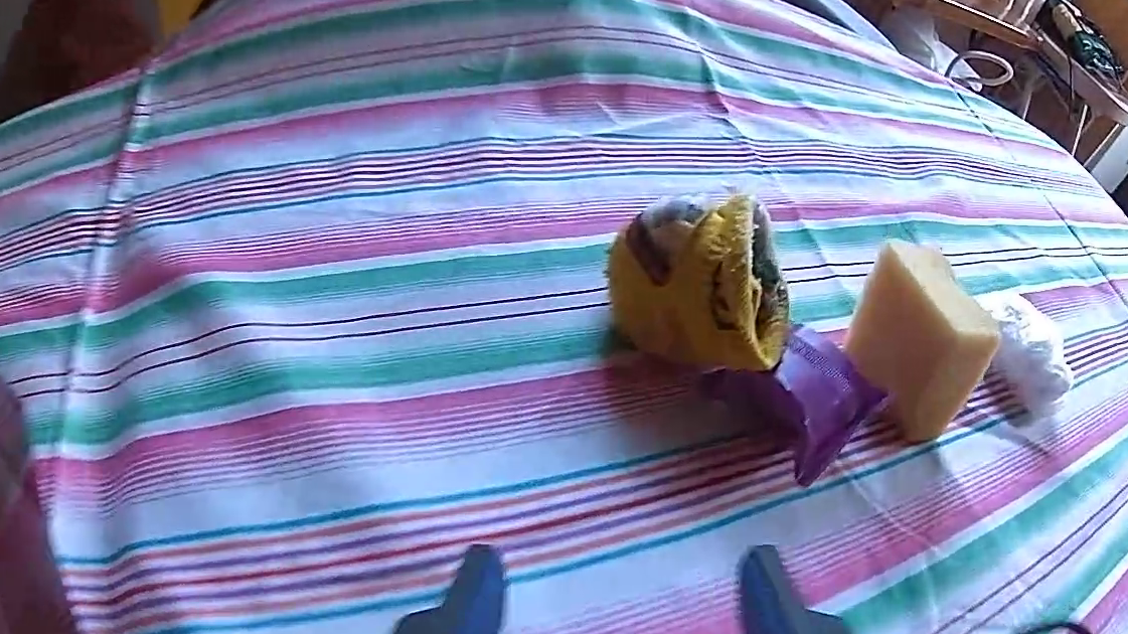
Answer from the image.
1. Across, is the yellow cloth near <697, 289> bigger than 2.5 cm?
Yep.
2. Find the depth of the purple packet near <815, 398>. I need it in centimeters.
Approx. 20.9 cm.
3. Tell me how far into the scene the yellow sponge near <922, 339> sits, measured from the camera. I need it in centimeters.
Approx. 21.8 cm.
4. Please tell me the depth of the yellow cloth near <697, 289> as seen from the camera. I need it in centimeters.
Approx. 20.5 cm.
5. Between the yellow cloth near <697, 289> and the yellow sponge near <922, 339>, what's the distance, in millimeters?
Approx. 92 mm.
